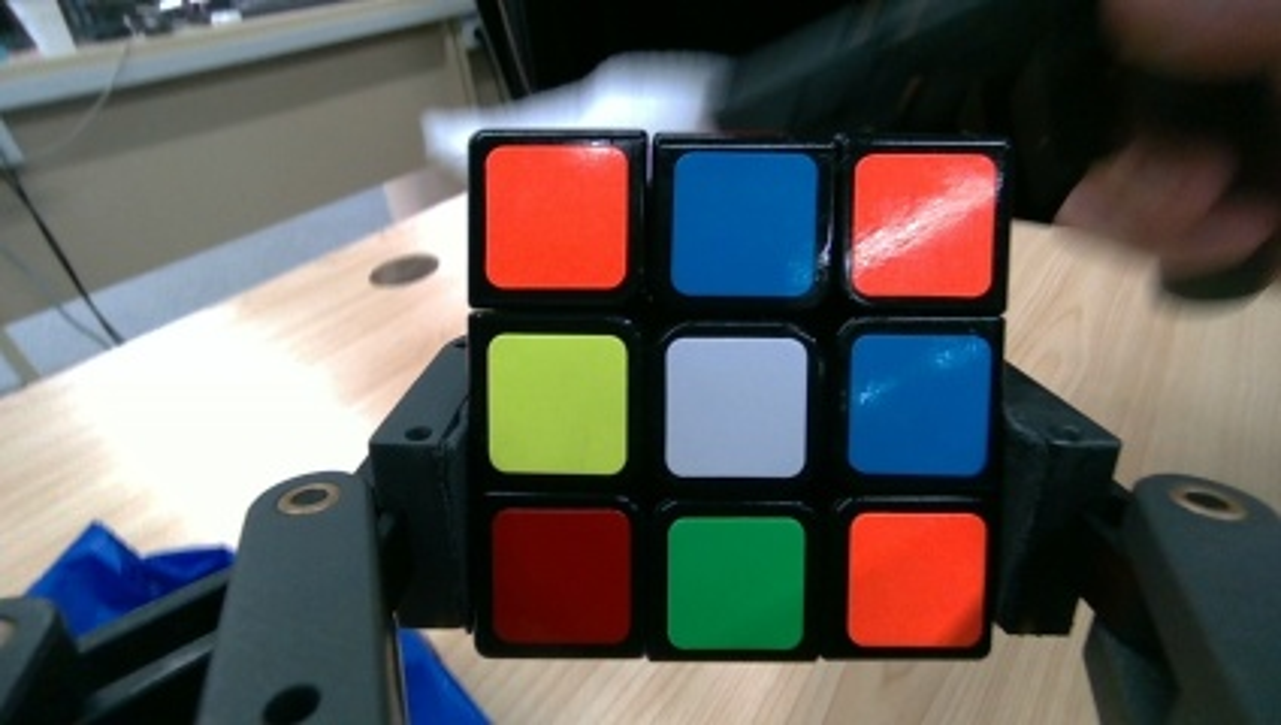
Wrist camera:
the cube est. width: 5.8 cm
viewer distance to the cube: 7.3 cm
